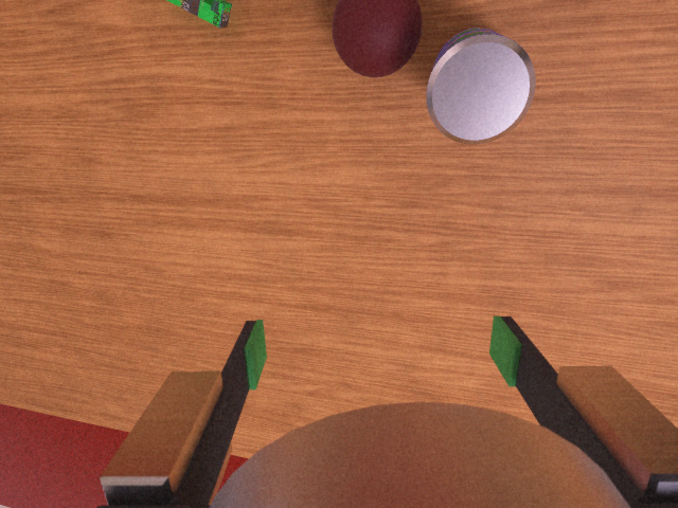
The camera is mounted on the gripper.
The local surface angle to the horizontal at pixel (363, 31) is 7°.
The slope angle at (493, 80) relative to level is 0°.
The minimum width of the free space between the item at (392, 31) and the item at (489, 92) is 1.8 cm.
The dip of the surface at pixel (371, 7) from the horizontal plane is 23°.
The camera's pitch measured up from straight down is 34°.
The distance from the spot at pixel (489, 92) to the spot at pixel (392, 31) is 9.4 cm.
